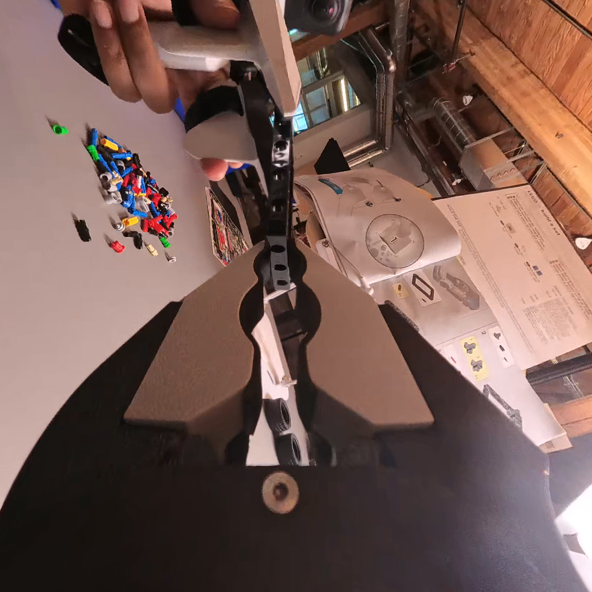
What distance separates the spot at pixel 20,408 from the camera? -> approximately 14.5 cm
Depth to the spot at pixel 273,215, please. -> approximately 11.8 cm
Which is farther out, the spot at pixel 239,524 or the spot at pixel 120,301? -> the spot at pixel 120,301
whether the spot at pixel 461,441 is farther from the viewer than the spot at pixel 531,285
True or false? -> false
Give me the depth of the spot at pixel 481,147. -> approximately 324.9 cm
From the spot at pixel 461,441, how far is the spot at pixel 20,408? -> approximately 18.1 cm
